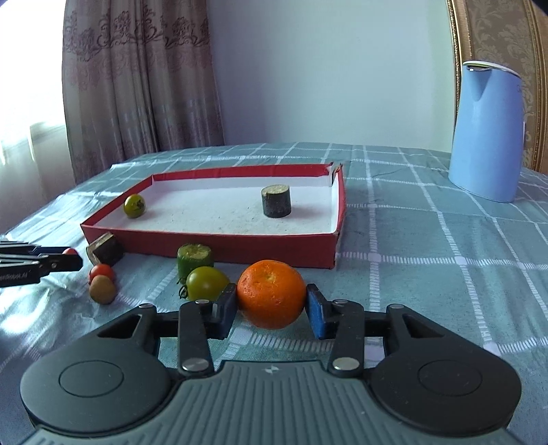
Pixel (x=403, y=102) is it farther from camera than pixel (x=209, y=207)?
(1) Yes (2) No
(1)
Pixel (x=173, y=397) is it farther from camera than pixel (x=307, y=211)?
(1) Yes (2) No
(2)
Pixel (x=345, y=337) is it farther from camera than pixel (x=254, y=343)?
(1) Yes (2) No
(2)
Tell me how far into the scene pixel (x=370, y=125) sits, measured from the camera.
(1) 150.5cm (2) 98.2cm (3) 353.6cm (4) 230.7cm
(2)
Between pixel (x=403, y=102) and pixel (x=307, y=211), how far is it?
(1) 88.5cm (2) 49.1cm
(1)
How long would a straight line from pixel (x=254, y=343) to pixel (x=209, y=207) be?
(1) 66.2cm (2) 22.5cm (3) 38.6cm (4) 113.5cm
(2)
